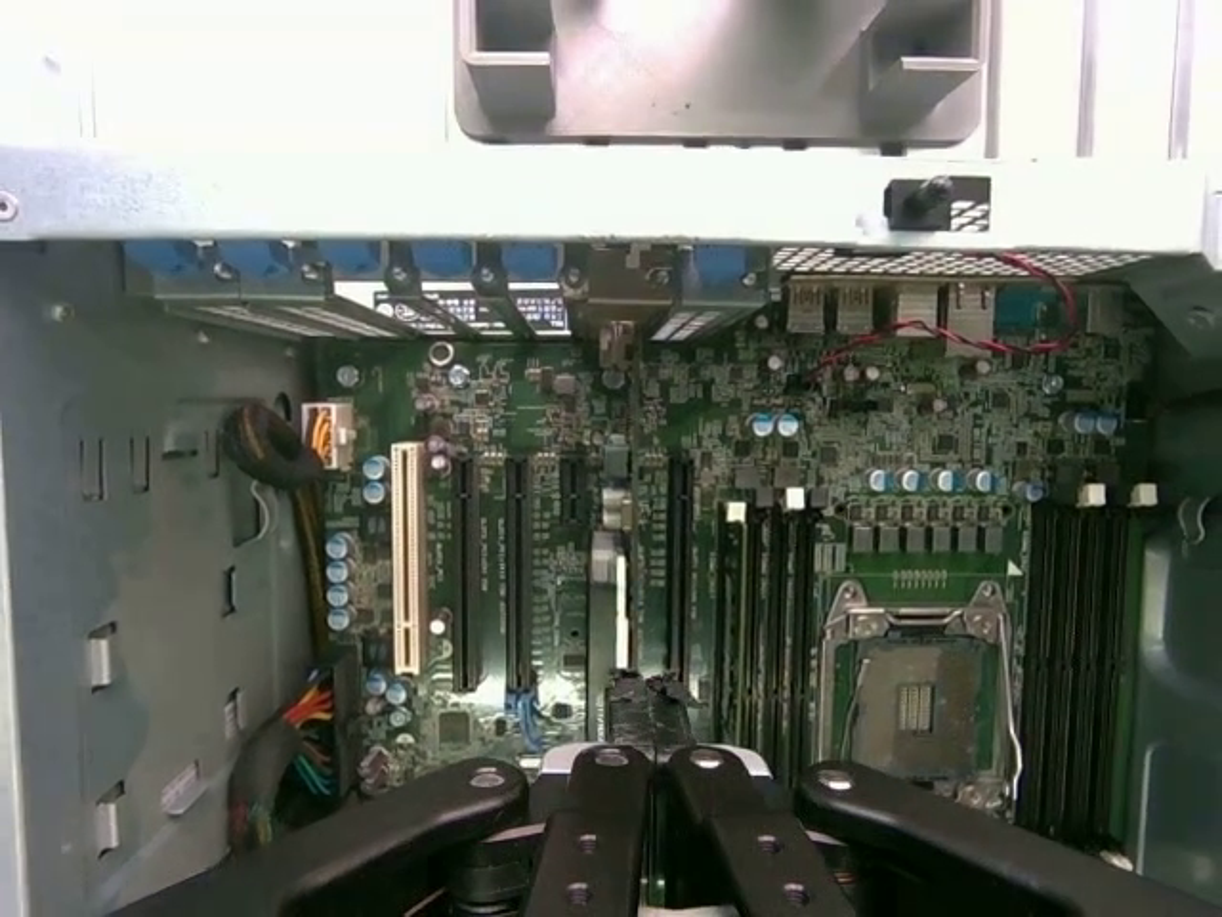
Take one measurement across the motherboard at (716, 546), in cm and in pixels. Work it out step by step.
Real size: about 27.4 cm
Endpoints: (328, 537), (1034, 554)
Size in the image = sqrt((1034 - 328)^2 + (554 - 537)^2) = 706 px
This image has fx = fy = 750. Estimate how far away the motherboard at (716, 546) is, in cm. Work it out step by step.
Depth = focal length * real size / size in the image = 750 * 27.4 / 706 = 29.1 cm
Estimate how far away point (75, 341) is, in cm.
15.9
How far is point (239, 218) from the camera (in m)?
0.13
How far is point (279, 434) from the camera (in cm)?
24.5
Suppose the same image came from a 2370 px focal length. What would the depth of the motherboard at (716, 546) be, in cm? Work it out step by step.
Depth = focal length * real size / size in the image = 2370 * 27.4 / 706 = 92.0 cm
